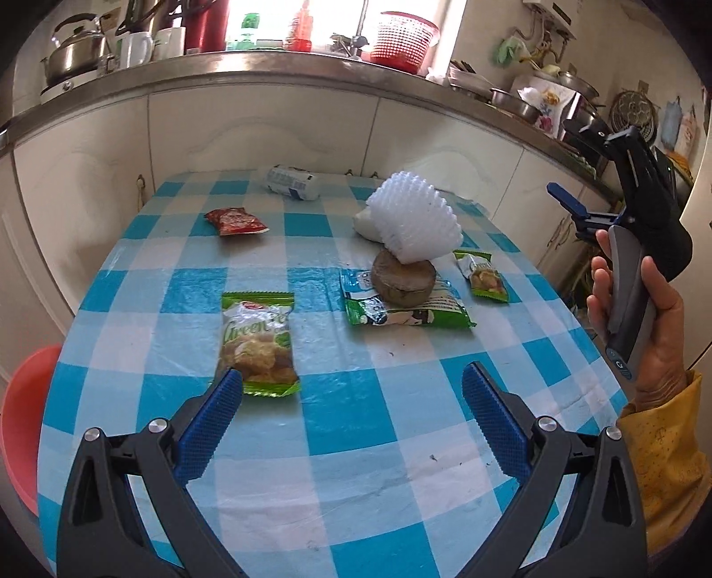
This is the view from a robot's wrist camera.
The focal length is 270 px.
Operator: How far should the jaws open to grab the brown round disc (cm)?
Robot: 5.4
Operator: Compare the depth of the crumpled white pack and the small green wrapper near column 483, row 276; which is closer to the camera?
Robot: small green wrapper
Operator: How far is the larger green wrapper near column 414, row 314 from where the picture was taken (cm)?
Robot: 22.2
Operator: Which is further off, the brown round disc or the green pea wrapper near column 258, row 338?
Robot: brown round disc
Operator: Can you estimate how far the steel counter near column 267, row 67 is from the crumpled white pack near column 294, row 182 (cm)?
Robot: 20.2
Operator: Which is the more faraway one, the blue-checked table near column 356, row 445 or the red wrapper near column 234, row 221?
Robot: red wrapper
